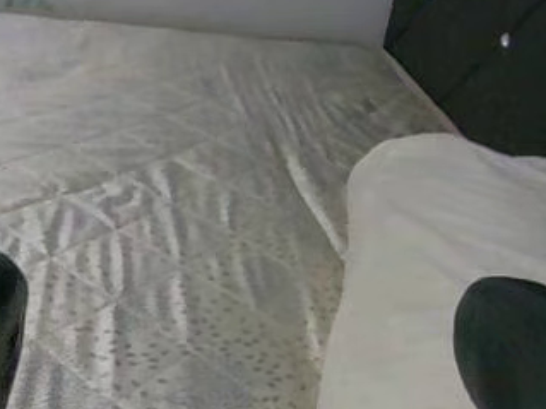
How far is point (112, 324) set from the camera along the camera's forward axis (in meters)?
0.642

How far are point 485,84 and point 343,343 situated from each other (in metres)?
0.711

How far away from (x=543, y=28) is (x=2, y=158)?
75.6 cm

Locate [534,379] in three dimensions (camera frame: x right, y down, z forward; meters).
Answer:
(0.031, 0.021, 0.086)

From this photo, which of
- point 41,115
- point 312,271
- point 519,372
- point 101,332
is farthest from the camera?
point 41,115

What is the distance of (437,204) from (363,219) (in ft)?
0.257

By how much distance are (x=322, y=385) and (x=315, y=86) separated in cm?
80.6

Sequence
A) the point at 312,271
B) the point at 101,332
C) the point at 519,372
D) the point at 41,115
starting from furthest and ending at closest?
the point at 41,115 > the point at 312,271 > the point at 101,332 > the point at 519,372

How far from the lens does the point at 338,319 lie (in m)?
0.596

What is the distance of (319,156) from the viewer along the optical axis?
1038 millimetres

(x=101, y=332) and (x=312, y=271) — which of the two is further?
(x=312, y=271)

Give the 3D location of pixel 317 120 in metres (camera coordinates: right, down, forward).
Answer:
(0.070, -0.132, 1.145)

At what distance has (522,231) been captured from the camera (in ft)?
2.051

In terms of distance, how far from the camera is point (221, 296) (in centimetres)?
71.4

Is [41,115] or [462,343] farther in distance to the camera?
[41,115]

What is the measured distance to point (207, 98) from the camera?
114.5cm

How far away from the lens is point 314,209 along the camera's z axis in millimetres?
905

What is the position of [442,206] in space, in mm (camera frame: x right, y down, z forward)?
(159, 3, 680)

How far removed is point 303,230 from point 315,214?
45 millimetres

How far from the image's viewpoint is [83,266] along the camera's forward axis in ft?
2.333

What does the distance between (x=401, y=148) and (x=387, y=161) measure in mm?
31

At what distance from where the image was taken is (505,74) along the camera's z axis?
109.7cm
